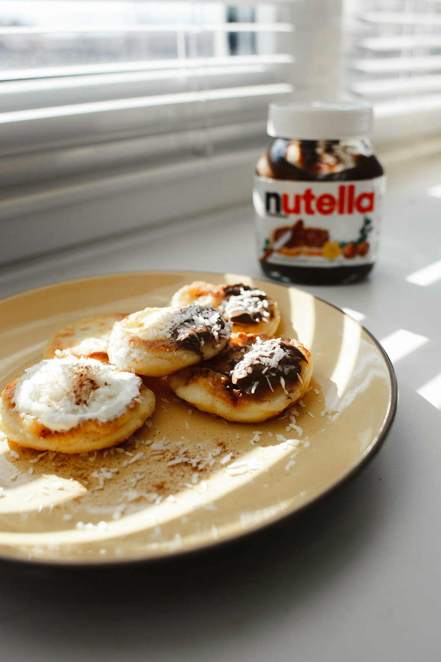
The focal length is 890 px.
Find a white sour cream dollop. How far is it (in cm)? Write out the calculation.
Pixel: (74, 392)
Opposite edges: (13, 397), (140, 386)
Apparent size = sqrt((140 - 13)^2 + (397 - 386)^2) = 127 px
Actual size ≈ 6.0 cm
Distance from the camera = focal length * actual size / apparent size = 890 * 6.0 / 127 = 42.0 cm
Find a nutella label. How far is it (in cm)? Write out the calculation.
Pixel: (318, 222)
Opposite edges: (256, 222), (380, 222)
Apparent size = 380 - 256 = 124 px
Actual size ≈ 7.7 cm
Distance from the camera = focal length * actual size / apparent size = 890 * 7.7 / 124 = 55.3 cm
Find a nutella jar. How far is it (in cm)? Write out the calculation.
Pixel: (318, 194)
Opposite edges: (315, 282), (322, 102)
Apparent size = sqrt((322 - 315)^2 + (282 - 102)^2) = 180 px
Actual size ≈ 11.0 cm
Distance from the camera = focal length * actual size / apparent size = 890 * 11.0 / 180 = 54.4 cm
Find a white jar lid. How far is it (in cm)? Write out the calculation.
Pixel: (319, 120)
Opposite edges: (268, 121), (371, 118)
Apparent size = sqrt((371 - 268)^2 + (121 - 118)^2) = 103 px
Actual size ≈ 6.1 cm
Distance from the camera = focal length * actual size / apparent size = 890 * 6.1 / 103 = 52.7 cm
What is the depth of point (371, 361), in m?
0.444
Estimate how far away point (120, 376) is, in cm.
42.9
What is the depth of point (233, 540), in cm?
35.0
